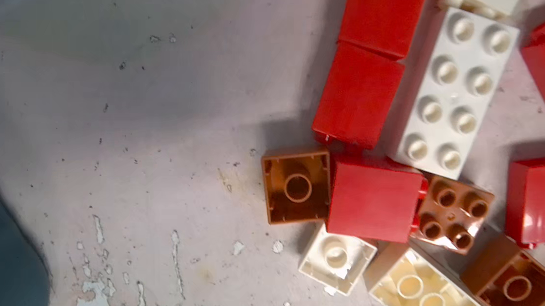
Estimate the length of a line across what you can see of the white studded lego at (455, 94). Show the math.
Physical size ~ 3.6 cm
Opposite edges: (411, 76), (486, 107)
Size in the image = sqrt((486 - 411)**2 + (107 - 76)**2) = 81 px
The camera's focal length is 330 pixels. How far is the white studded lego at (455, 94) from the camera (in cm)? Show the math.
Distance = focal length * physical size / size in the image = 330 * 3.6 / 81 = 14.7 cm
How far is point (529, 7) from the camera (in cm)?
15.2
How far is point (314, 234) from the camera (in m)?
0.181
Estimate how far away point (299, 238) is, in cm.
18.9
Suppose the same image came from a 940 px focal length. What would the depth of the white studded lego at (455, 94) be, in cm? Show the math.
Distance = focal length * physical size / size in the image = 940 * 3.6 / 81 = 41.8 cm
